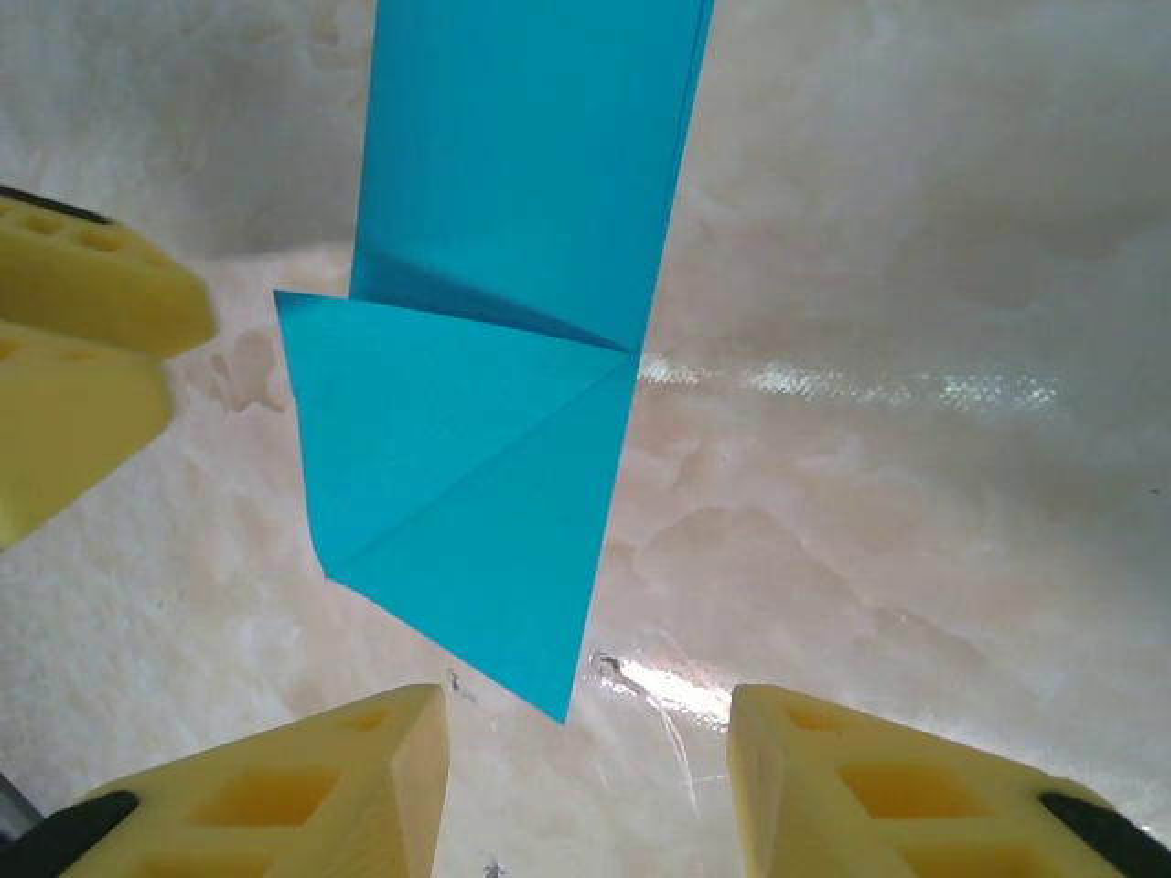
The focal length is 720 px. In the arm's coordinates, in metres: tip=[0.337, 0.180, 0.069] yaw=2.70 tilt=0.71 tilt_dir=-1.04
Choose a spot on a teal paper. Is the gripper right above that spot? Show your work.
Teal paper: pixel (465, 388)
Where the gripper would land: (766, 603)
Error right in the image ≈ -0.080 m
Error up in the image ≈ 0.043 m
Image right, in the arm's axes = (cos(yaw), sin(yaw)) = (cos(2.70), sin(2.70)) = (-0.904, 0.427)
Image up, in the arm's axes = (-sin(yaw), cos(yaw)) = (-0.427, -0.904)
Move = error right · image right + error up · image up = -0.080 · (-0.904, 0.427) + 0.043 · (-0.427, -0.904) = (0.054, -0.073) m
New position = tip + move = (0.337, 0.180) + (0.054, -0.073) = (0.391, 0.107) m
Distance to move = √(0.054² + (-0.073)²) = 0.091 m
Lined up (within 0.02 m)? 0.091 ≥ 0.02, so no
